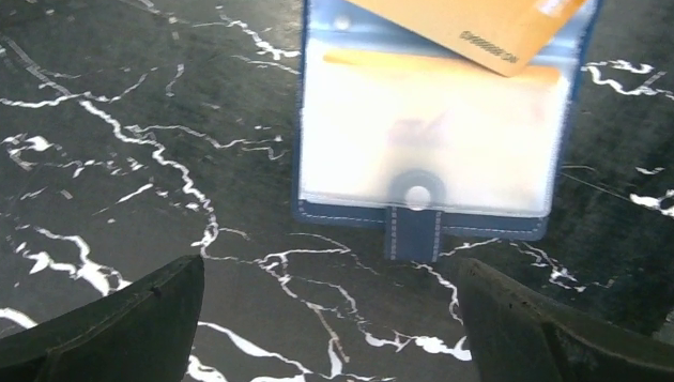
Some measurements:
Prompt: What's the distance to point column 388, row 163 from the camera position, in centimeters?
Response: 17.4 centimeters

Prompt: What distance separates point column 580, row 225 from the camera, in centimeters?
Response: 19.1 centimeters

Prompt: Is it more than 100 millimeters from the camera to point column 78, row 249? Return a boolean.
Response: True

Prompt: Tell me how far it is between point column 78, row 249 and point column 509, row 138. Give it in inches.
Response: 7.6 inches

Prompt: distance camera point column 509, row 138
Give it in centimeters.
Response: 17.1 centimeters

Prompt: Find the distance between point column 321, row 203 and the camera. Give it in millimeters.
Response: 186 millimeters

